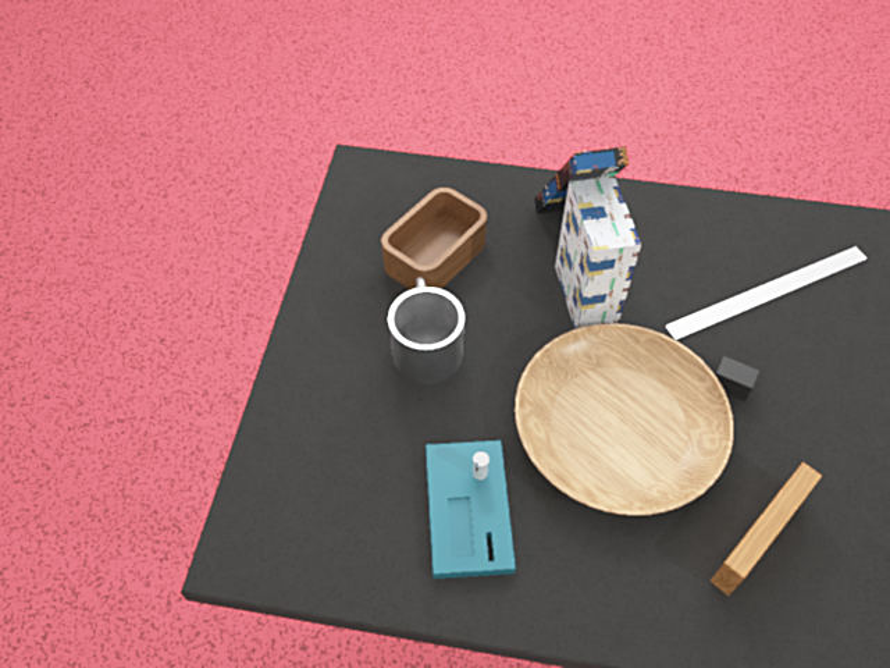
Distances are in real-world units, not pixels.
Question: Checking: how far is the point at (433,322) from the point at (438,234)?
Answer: 14.0 cm.

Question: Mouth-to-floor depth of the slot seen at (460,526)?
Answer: 0.3 cm.

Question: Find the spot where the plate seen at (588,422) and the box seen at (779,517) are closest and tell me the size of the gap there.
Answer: 5.4 cm.

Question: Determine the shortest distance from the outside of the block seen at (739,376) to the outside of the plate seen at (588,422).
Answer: 0.6 cm.

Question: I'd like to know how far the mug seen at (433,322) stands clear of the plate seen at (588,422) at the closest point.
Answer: 7.5 cm.

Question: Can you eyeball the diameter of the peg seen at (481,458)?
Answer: 1.5 cm.

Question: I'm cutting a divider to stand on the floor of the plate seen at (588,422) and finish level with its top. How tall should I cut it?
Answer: 2.9 cm.

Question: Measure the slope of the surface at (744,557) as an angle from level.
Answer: 0°.

